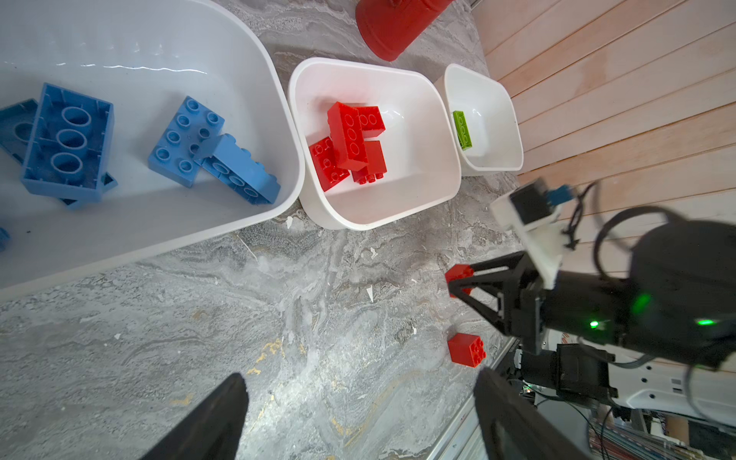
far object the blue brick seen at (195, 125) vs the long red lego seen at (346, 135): long red lego
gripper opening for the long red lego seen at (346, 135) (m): 0.036
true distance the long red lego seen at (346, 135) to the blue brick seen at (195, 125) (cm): 13.7
